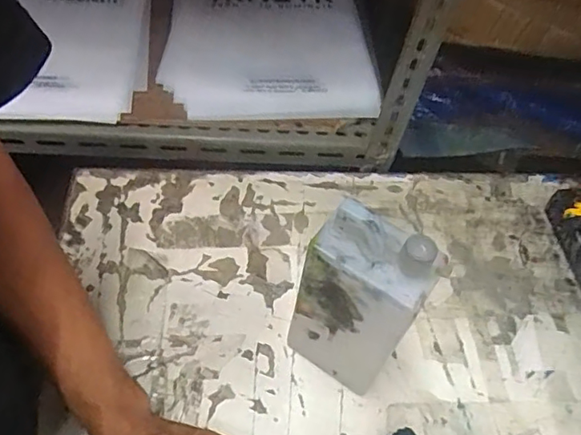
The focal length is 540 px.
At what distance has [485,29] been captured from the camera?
68.5 cm

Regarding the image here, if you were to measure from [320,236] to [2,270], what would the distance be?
23.3cm

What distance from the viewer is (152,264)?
23.21 inches

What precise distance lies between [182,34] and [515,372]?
594 mm

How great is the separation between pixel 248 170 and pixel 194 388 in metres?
0.277

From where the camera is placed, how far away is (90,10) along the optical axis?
75.4 cm

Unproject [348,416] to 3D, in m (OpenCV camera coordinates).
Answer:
(0.055, 0.190, 0.521)

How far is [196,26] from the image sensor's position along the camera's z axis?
767mm

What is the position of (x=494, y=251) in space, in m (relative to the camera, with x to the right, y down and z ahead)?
(0.242, 0.041, 0.645)

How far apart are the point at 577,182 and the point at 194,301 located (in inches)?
19.95

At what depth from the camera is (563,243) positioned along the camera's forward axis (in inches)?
25.45

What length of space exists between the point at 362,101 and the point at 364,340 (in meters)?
0.345

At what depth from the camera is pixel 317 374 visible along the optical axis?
1.777 ft

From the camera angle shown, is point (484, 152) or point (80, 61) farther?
point (484, 152)

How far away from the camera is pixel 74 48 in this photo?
0.701 m

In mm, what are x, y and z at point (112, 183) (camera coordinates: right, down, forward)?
(-214, -41, 644)

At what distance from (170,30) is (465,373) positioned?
57.8 cm

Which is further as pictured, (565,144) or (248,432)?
(565,144)

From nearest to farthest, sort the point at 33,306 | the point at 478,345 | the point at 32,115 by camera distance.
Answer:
1. the point at 33,306
2. the point at 478,345
3. the point at 32,115

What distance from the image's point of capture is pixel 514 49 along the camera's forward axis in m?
0.708

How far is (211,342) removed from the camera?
0.548 meters

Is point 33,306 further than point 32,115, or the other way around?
point 32,115

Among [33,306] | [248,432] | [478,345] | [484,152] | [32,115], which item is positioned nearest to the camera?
[33,306]
